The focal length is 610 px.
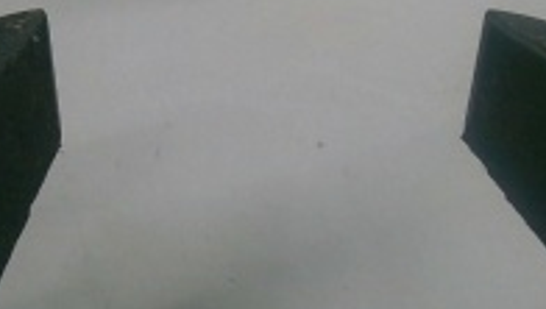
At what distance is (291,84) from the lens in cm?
17.2

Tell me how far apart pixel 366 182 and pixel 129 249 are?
6.0 cm

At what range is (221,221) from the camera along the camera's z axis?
141mm

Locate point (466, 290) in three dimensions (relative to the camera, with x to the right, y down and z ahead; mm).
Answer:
(42, 30, 140)

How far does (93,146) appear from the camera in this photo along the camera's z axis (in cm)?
14.8

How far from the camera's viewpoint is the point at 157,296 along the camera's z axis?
0.128 metres

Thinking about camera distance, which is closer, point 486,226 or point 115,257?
point 115,257

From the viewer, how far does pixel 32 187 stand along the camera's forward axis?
0.317 feet

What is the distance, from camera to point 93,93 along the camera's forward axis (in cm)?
15.9

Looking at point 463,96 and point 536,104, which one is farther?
point 463,96

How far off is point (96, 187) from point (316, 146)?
5.7 cm

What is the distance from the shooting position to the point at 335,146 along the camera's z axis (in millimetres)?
160

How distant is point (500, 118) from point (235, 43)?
0.095 m

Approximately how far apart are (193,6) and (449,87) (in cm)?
8.2

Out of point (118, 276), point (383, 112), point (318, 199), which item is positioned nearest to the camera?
point (118, 276)

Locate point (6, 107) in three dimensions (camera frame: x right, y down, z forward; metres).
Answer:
(-0.039, -0.007, 0.086)

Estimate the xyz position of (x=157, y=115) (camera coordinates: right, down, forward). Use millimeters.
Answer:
(-31, -10, 157)

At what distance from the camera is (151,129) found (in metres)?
0.154

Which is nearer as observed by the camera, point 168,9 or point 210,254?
point 210,254

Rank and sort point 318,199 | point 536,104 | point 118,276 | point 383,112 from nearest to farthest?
1. point 536,104
2. point 118,276
3. point 318,199
4. point 383,112

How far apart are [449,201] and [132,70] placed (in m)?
0.091

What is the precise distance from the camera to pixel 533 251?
0.490ft

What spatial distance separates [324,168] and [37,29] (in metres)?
0.081
